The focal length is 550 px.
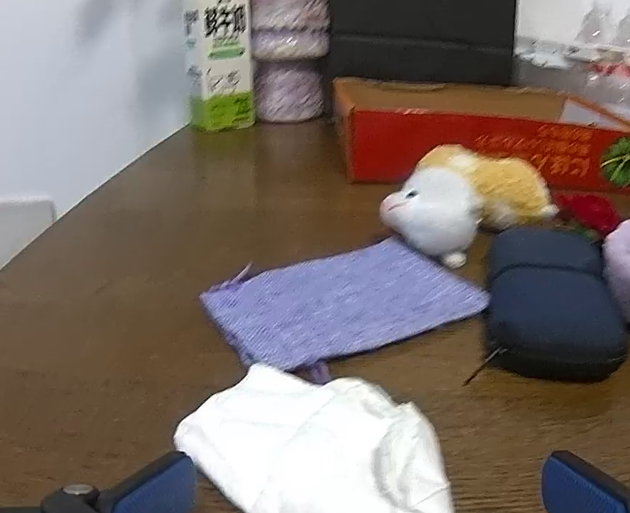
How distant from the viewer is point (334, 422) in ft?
0.67

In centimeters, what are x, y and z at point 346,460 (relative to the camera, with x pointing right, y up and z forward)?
(1.1, -7.3, 18.6)

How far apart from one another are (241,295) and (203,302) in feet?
0.07

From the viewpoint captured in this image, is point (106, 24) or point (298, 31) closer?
point (298, 31)

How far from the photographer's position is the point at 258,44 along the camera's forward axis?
2.347ft

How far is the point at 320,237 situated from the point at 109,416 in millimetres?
211

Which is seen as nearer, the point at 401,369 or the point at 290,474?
the point at 290,474

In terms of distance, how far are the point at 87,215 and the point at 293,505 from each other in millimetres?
372

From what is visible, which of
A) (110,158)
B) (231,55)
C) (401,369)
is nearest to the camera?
(401,369)

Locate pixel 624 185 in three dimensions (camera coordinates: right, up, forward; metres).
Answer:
(0.322, 0.083, 0.506)

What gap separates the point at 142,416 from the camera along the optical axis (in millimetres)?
228

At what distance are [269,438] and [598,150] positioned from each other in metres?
0.45

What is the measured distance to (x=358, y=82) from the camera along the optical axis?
2.224 ft

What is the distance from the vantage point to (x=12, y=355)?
0.27 meters

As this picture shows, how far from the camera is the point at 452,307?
0.29 meters

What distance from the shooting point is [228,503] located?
0.602 ft

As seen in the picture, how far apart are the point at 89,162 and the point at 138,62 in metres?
0.21

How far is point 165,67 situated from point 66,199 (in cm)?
33.3

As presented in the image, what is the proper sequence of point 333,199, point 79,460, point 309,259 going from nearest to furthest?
point 79,460, point 309,259, point 333,199

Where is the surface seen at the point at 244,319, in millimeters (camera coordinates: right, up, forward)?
(-37, -32, 283)

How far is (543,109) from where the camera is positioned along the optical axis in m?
0.69

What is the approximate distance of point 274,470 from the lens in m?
0.18

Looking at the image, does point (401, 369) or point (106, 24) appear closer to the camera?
point (401, 369)
